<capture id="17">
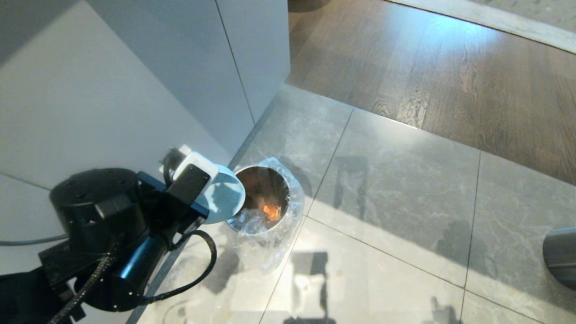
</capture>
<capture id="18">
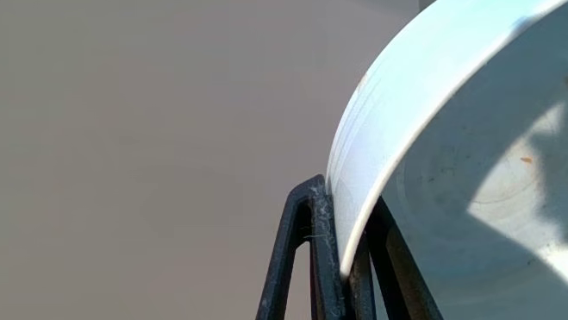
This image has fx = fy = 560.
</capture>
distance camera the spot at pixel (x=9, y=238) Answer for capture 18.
8.8 inches, roughly.

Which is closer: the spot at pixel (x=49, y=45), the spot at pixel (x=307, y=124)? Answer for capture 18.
It looks like the spot at pixel (x=49, y=45) is nearer.

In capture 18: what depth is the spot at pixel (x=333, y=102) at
Estimated at 17.3 inches.

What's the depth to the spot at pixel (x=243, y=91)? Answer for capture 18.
Approximately 13.9 inches.

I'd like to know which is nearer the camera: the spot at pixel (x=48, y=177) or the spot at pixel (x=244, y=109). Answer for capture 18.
That would be the spot at pixel (x=48, y=177).

